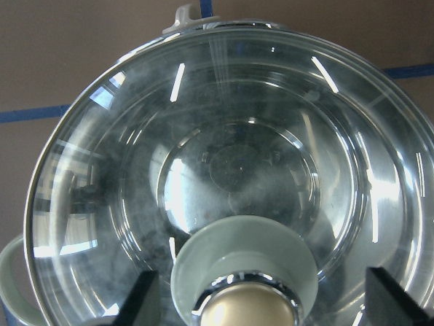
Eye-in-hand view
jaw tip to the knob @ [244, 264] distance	32 millimeters
